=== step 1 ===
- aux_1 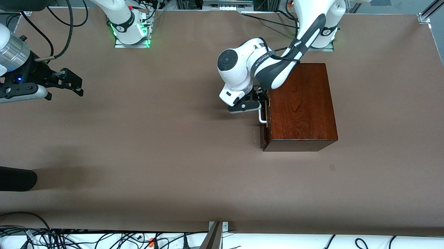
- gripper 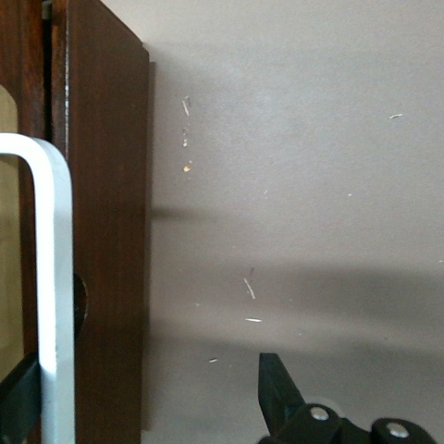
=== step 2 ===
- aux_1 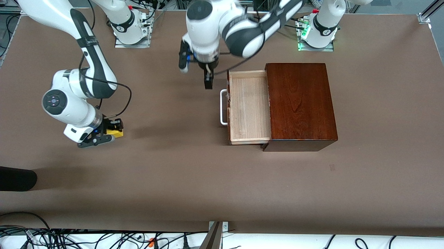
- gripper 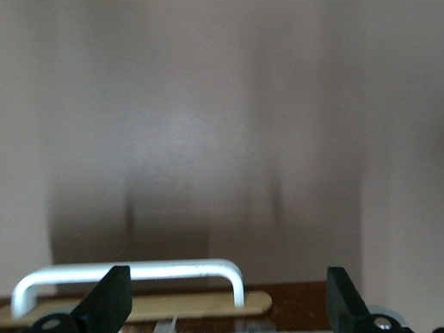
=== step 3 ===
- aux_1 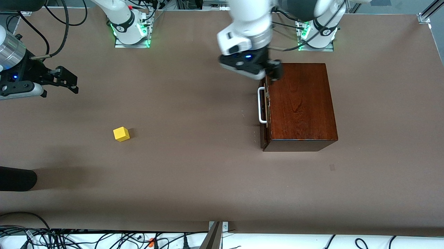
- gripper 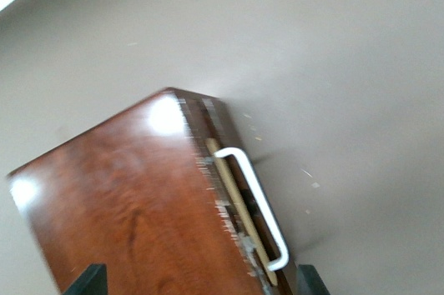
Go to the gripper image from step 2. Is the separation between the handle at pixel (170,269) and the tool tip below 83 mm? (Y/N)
N
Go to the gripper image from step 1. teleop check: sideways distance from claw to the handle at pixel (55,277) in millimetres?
Left 33 mm
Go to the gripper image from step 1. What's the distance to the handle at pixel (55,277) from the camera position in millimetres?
127 mm
